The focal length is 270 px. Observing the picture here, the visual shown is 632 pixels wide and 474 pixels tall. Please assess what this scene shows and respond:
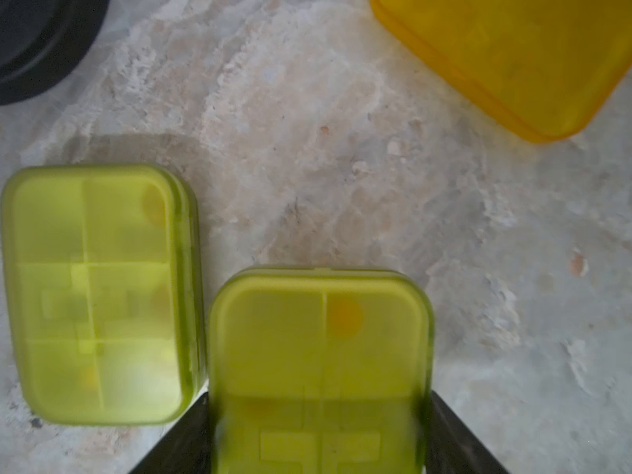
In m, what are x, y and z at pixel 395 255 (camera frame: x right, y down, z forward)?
(0.036, 0.008, 0.121)

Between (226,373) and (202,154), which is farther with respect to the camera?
(202,154)

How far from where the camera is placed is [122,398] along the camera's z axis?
0.103m

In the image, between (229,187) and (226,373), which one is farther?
(229,187)

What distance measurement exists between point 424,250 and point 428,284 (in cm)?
1.4

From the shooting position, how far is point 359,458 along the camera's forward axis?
0.071 m

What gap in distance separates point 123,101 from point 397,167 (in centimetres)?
12.5

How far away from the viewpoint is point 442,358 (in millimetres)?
122

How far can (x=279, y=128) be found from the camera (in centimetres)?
12.0

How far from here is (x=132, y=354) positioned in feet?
0.335

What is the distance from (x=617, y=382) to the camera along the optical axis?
0.394 feet

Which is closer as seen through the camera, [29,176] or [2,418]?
[29,176]

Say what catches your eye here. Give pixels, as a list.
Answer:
- lime green pillbox [319, 348]

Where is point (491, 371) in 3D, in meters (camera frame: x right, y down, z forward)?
(0.081, 0.059, 0.121)

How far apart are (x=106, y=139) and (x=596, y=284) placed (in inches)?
9.04

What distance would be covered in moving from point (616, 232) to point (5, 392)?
0.296 meters

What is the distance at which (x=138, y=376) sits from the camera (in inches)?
4.04

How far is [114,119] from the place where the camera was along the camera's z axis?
0.122 metres
